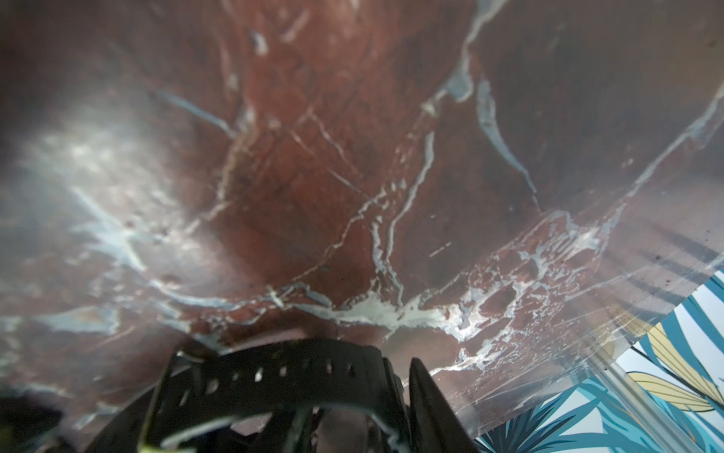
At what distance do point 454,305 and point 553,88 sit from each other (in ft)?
0.273

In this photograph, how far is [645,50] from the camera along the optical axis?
2.46 inches

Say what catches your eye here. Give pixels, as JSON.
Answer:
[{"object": "black watch strap", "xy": [274, 372]}]

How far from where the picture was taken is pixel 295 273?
0.070 m

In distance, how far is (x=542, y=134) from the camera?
68 millimetres

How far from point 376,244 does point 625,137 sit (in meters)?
0.086

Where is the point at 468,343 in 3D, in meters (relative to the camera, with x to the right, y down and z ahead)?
(0.064, 0.065, 0.150)

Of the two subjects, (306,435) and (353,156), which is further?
(306,435)

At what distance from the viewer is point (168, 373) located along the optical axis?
69mm

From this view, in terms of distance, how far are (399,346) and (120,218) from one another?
0.112 m

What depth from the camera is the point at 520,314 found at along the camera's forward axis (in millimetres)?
147

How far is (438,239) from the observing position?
0.268ft

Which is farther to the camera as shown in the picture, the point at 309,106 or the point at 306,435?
the point at 306,435

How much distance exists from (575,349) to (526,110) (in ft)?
1.020

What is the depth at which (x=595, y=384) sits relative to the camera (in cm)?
53.0

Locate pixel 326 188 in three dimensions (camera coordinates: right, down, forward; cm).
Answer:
(-0.8, -0.8, 5.7)

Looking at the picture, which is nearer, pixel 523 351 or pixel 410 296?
pixel 410 296

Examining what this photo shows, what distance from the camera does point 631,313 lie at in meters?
0.242
